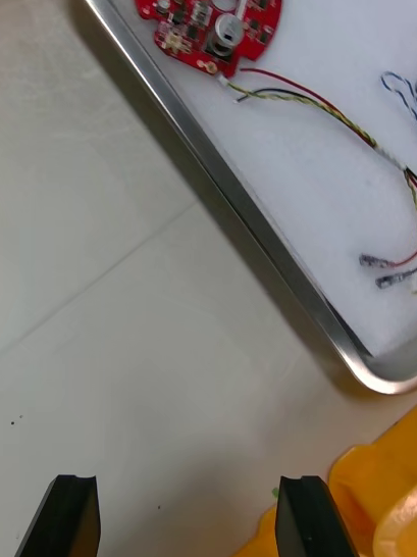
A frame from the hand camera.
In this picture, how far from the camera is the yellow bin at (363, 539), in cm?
23.2 cm
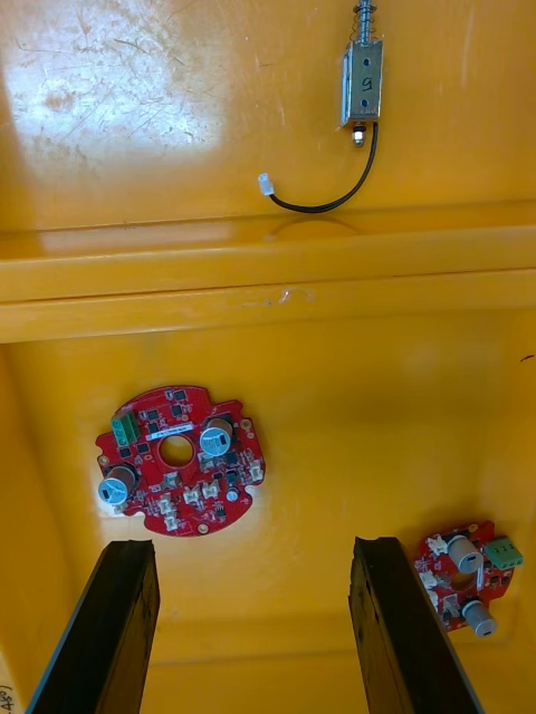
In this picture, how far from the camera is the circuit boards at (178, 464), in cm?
25.2 cm
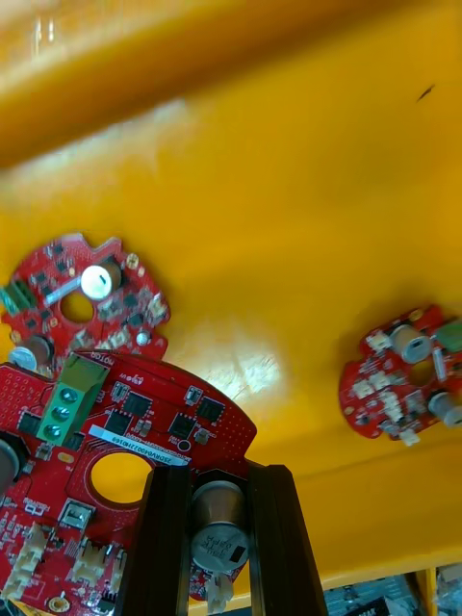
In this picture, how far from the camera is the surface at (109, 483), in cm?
26.6 cm
